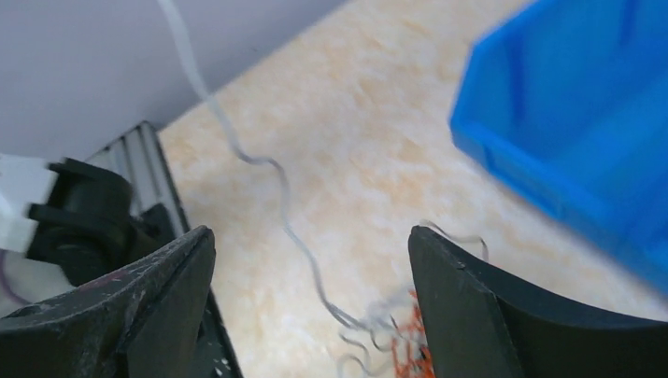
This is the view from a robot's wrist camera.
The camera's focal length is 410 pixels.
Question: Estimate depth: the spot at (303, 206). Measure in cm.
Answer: I'd say 42.2 cm.

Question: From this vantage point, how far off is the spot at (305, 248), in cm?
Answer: Its depth is about 38.9 cm.

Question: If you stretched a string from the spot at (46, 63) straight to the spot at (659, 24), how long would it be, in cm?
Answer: About 71.3 cm.

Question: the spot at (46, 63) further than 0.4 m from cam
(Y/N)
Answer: Y

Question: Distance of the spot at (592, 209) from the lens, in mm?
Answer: I'd estimate 259 mm.

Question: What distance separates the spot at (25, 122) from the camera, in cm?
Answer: About 56.2 cm from the camera.

